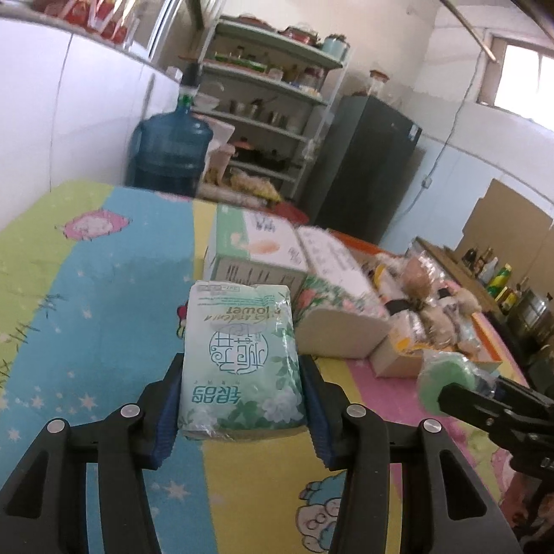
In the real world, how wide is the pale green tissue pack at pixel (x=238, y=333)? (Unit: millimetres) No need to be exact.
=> 47
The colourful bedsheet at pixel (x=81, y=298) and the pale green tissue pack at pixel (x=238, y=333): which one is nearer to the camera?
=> pale green tissue pack
